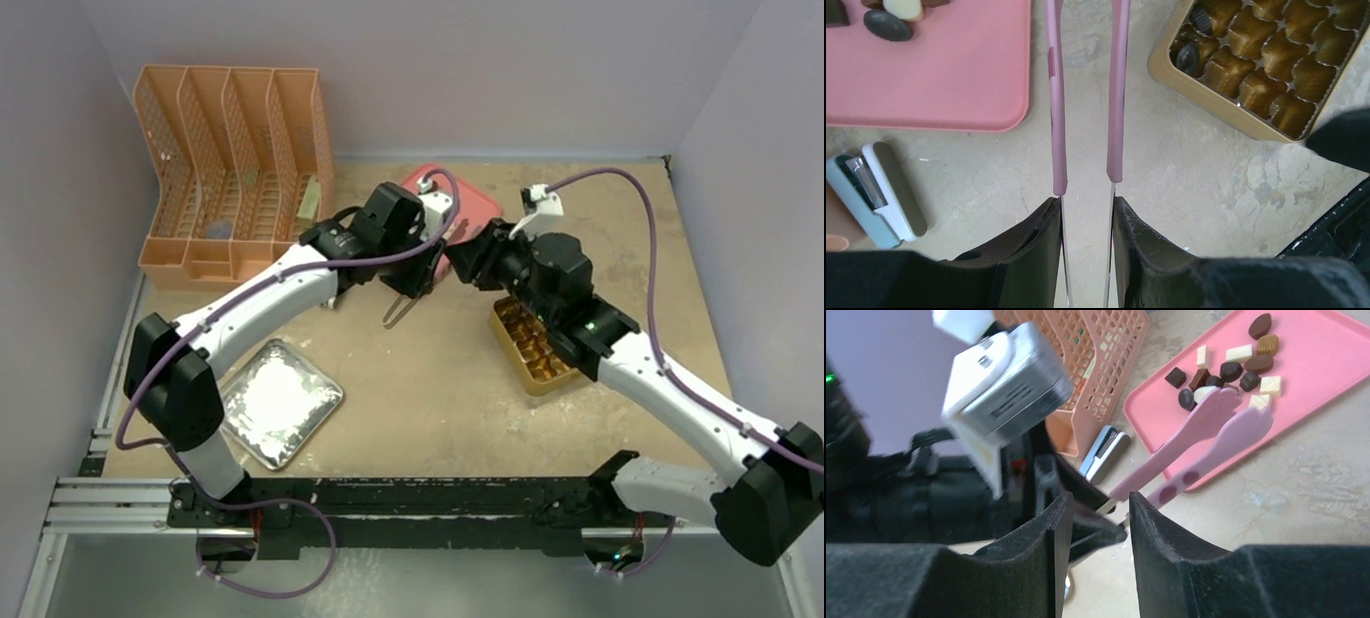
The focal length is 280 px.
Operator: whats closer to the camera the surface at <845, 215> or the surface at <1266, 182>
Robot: surface at <845, 215>
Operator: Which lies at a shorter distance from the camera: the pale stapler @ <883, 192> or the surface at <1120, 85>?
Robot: surface at <1120, 85>
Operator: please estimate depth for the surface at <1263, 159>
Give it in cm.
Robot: 34.5
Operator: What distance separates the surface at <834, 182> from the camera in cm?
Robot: 25.2
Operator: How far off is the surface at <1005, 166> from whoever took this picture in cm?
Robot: 30.0
